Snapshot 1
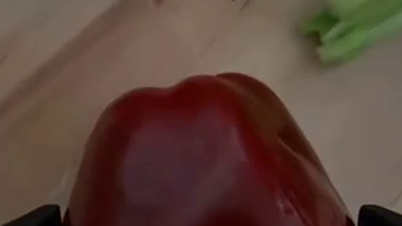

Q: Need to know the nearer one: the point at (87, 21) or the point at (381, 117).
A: The point at (87, 21)
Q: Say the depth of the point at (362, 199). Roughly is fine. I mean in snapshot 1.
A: 19 centimetres
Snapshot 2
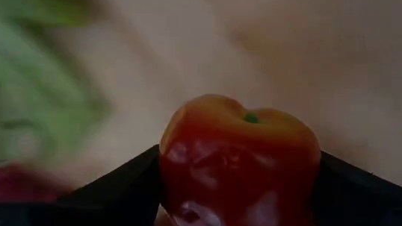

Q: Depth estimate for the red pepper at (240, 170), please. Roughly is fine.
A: 8 centimetres
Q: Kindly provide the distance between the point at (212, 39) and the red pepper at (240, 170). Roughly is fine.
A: 9 centimetres
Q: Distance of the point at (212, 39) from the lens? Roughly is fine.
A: 15 centimetres
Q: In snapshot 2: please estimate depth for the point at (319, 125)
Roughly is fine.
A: 14 centimetres
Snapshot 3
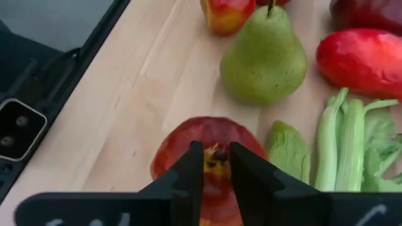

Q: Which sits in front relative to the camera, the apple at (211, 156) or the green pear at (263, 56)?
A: The apple
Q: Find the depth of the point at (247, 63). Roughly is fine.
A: 16 centimetres
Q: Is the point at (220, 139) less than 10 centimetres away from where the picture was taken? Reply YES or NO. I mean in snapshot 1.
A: YES
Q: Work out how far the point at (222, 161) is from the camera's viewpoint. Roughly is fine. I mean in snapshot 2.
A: 8 centimetres
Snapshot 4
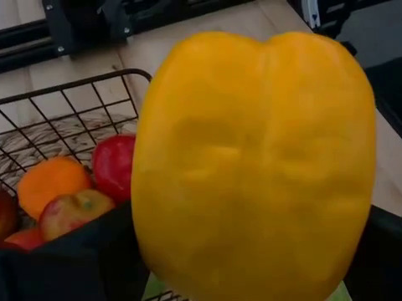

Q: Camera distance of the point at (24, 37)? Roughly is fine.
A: 46 centimetres
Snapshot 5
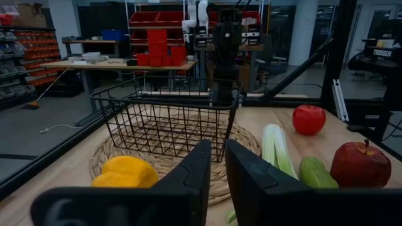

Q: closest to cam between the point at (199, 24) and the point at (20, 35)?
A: The point at (199, 24)
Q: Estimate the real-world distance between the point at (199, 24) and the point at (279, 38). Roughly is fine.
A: 326 centimetres
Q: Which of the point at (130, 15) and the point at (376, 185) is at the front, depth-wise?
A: The point at (376, 185)
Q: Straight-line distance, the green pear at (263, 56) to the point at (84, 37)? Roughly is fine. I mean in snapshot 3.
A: 21 centimetres
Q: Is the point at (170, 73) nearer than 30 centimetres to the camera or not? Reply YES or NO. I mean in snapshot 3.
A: YES
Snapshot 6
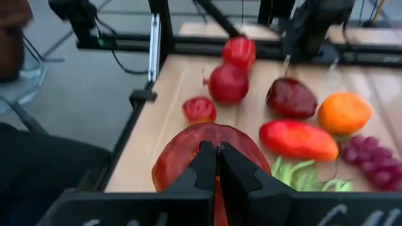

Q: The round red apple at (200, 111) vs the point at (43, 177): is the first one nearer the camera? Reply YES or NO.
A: YES
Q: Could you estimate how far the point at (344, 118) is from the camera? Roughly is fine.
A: 33 centimetres
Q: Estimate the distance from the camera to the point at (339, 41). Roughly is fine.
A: 53 centimetres
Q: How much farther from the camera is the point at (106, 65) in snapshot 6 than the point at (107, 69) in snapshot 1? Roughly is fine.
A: 180 centimetres
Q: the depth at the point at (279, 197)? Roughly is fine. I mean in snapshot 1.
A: 8 centimetres
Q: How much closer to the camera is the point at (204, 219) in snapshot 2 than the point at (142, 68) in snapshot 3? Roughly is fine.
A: 14 centimetres
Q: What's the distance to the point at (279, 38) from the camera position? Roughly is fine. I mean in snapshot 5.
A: 477 centimetres
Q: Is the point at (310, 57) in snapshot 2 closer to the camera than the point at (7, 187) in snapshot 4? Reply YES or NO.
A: YES
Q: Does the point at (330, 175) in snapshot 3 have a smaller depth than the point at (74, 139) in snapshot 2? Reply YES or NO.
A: YES
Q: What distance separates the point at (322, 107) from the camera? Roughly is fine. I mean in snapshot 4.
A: 7 centimetres
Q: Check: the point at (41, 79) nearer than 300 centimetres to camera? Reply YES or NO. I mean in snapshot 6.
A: YES
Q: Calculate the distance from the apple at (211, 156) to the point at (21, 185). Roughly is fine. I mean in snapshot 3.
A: 17 centimetres
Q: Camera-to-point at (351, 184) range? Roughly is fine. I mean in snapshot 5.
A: 31 centimetres
